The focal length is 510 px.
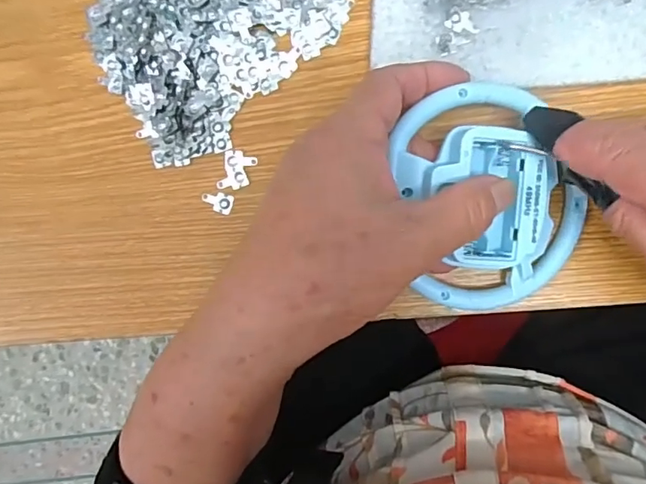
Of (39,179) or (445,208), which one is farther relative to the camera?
(39,179)

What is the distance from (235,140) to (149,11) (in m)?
0.077

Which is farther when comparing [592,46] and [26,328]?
[26,328]

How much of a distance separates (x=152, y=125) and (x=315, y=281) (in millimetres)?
147

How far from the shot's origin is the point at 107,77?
10.60 inches

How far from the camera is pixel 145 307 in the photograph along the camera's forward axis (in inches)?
10.70

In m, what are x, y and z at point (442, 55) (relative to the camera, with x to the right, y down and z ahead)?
(0.058, -0.090, 0.247)

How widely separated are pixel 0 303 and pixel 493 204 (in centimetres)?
26.7

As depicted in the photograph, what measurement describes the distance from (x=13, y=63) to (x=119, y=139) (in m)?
0.076

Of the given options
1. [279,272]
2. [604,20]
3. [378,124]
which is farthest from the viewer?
[604,20]

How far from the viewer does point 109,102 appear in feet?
0.884

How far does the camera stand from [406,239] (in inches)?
7.30

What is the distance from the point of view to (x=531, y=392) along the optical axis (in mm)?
332

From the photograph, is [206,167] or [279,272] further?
[206,167]

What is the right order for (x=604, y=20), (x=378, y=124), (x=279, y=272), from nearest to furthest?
(x=279, y=272) < (x=378, y=124) < (x=604, y=20)

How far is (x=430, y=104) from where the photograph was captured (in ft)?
0.763

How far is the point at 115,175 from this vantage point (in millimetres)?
270

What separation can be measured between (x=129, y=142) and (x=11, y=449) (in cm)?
118.9

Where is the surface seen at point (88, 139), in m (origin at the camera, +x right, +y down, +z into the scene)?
(-0.124, -0.054, 0.270)

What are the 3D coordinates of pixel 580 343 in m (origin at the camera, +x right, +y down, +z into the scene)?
(0.199, 0.079, 0.396)

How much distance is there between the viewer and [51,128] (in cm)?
27.2

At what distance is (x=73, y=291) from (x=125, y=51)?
129mm

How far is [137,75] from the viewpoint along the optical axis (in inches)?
10.41
